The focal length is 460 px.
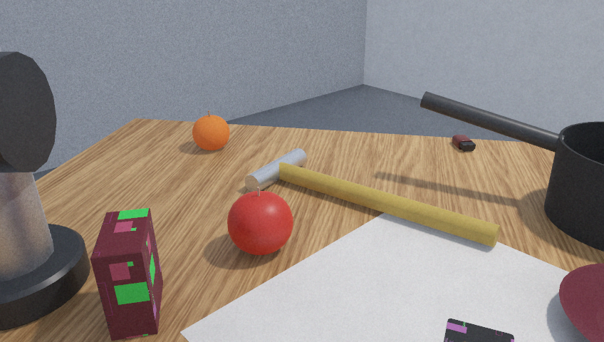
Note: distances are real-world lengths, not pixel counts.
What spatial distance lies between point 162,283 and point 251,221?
0.348 ft

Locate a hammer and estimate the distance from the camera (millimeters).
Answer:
(372, 198), 568 millimeters

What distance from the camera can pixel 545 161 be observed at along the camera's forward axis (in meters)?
0.71

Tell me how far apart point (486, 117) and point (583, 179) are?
13.2 centimetres

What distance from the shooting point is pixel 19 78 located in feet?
1.22

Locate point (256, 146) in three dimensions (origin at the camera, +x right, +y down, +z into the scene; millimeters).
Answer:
(-77, -41, 773)

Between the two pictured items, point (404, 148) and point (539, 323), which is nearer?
point (539, 323)

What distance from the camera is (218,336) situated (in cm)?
39.5

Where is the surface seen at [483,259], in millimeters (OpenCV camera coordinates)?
(191, 93, 487)

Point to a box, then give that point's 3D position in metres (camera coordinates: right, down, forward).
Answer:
(128, 273), at (-0.138, 0.082, 0.367)

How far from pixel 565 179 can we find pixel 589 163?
41 millimetres

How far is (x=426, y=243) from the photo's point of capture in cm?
51.5

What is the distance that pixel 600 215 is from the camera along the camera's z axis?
48.8 cm

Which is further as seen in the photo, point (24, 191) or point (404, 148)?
point (404, 148)

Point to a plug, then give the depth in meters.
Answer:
[463, 142], 0.740 meters

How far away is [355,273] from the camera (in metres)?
0.47

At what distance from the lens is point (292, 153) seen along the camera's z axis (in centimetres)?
67.8

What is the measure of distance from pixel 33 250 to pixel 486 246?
0.46 metres

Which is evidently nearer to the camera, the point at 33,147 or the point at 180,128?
the point at 33,147

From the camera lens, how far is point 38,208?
16.78 inches
